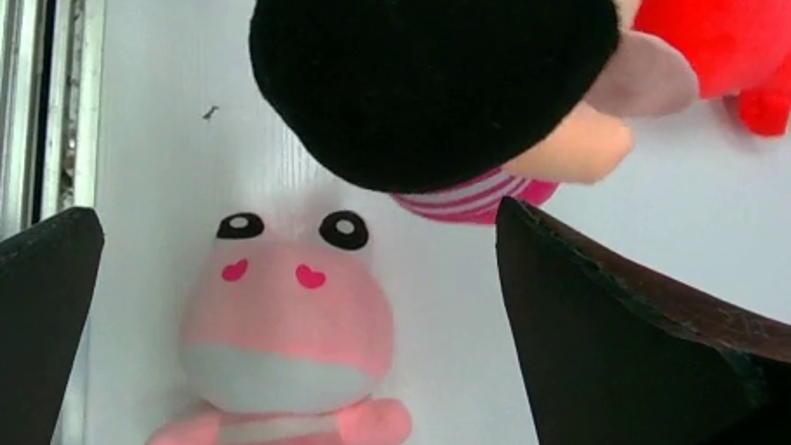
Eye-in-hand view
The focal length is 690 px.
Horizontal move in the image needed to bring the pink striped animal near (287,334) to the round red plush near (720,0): right.
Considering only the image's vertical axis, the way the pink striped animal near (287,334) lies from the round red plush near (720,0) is down.
